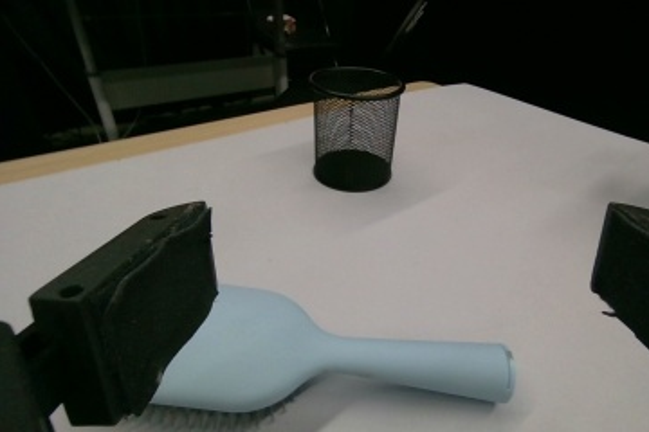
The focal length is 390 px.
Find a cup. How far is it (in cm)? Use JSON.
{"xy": [354, 126], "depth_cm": 34.9}
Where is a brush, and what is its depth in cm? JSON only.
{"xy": [294, 353], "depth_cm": 19.4}
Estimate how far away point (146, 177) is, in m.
0.379
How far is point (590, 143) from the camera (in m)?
0.550
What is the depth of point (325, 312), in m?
0.260
